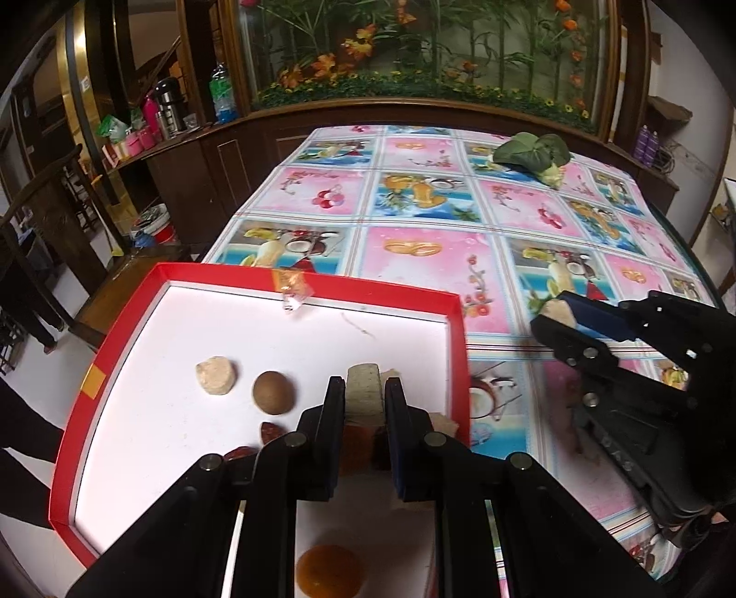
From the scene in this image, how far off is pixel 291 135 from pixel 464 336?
129.7 cm

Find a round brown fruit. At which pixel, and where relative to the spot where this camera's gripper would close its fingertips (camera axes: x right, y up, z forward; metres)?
(274, 391), offset (-0.049, -0.009, 0.014)

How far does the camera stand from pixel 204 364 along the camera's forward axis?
0.16 meters

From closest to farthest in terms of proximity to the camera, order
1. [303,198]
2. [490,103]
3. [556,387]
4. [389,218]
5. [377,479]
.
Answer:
[377,479], [556,387], [389,218], [303,198], [490,103]

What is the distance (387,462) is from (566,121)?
5.083 feet

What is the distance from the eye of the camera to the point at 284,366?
0.581 ft

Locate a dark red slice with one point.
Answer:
(272, 431)

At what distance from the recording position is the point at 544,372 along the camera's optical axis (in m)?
0.17

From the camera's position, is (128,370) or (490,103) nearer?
(128,370)

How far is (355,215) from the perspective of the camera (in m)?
0.30

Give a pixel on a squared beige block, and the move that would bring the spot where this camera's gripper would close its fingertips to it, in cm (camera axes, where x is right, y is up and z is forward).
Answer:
(364, 385), offset (0.0, 0.4, -1.4)

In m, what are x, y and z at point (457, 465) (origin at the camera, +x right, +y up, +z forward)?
(0.025, -0.042, 0.067)

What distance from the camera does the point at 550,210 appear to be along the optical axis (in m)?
0.31

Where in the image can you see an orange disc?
(329, 571)

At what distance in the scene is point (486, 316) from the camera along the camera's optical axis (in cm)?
20.6

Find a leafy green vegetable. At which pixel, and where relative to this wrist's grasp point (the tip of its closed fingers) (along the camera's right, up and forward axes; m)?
[534,154], offset (0.271, 0.286, 0.213)

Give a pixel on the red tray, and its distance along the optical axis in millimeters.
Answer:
(295,281), 189 millimeters

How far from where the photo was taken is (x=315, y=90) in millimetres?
961

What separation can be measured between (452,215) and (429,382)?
0.674 ft

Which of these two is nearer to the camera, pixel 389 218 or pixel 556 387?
pixel 556 387

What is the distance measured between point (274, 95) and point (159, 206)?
1.00 meters

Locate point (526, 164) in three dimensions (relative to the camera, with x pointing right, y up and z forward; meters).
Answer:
(0.263, 0.239, 0.364)

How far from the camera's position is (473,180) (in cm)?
35.9
